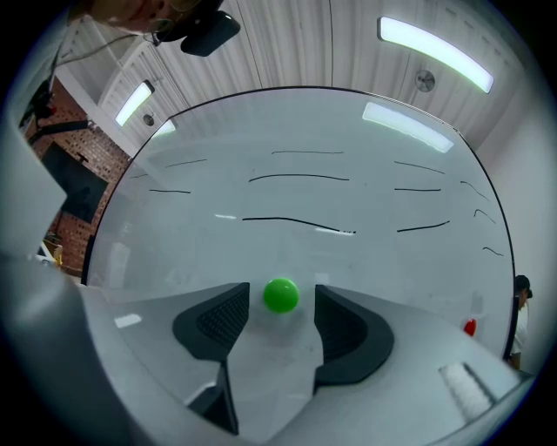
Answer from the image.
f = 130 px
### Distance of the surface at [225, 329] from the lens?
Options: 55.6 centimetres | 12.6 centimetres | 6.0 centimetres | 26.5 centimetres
6.0 centimetres

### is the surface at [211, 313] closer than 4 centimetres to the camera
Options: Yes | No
No

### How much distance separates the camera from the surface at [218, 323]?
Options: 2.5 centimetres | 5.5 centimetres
5.5 centimetres

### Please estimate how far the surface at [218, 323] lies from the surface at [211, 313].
1.1 centimetres.

